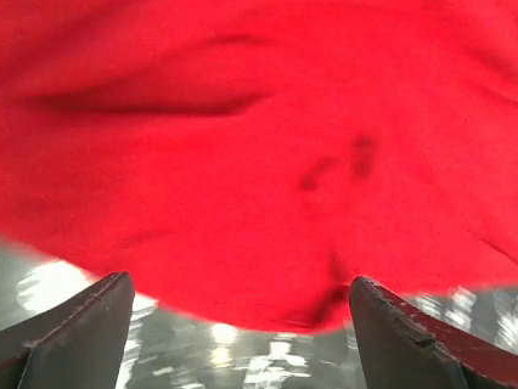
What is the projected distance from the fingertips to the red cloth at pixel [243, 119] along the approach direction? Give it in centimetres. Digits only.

16.0

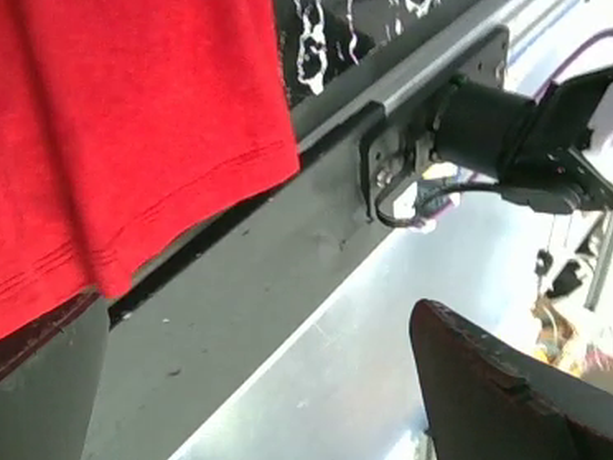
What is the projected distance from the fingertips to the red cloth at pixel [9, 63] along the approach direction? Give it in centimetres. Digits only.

10.6

